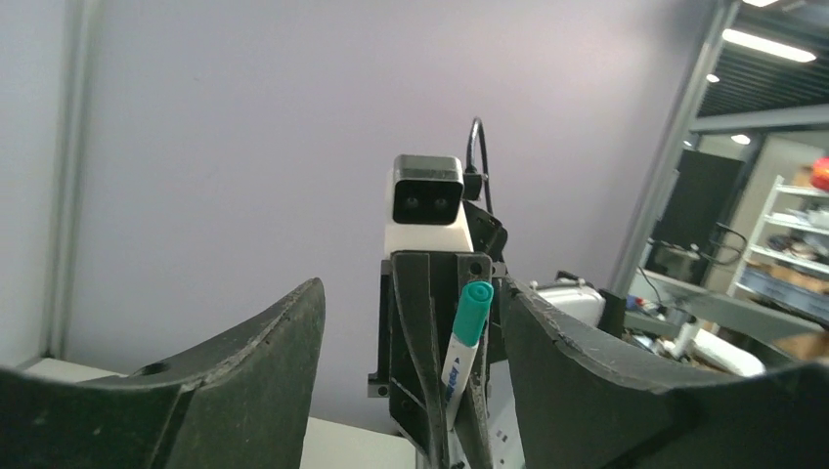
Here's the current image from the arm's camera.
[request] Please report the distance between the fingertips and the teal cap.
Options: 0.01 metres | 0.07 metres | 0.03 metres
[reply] 0.03 metres
